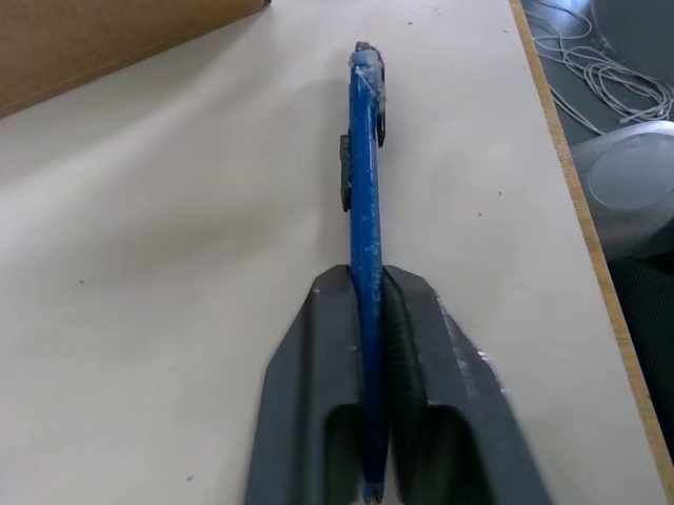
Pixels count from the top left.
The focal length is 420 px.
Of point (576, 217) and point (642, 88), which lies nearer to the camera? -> point (576, 217)
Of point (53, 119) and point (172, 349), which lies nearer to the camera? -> point (172, 349)
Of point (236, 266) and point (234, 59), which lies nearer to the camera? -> point (236, 266)
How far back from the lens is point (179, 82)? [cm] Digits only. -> 14.7
